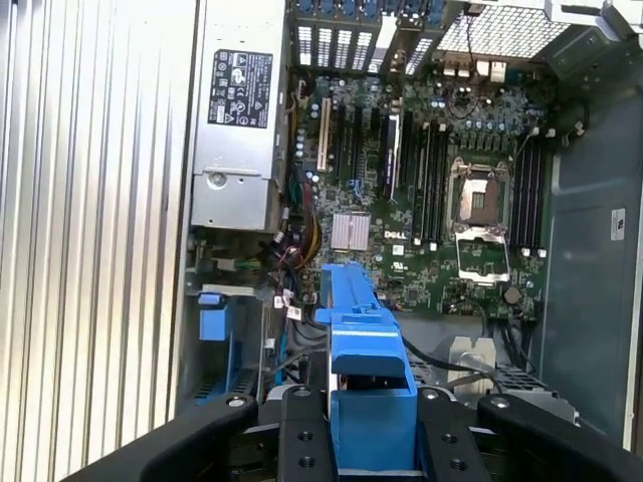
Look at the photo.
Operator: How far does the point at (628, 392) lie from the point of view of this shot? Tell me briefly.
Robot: It's roughly 34.9 centimeters from the lens.
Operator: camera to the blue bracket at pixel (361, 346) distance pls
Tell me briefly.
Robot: Somewhere near 11.0 centimeters.
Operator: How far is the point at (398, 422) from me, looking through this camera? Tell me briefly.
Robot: Its depth is about 10.5 centimeters.
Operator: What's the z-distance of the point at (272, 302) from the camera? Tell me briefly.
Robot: 42.6 centimeters.
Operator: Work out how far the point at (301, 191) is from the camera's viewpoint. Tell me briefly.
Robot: Roughly 45.9 centimeters from the viewpoint.
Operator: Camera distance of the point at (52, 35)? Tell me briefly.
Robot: Looks like 49.6 centimeters.
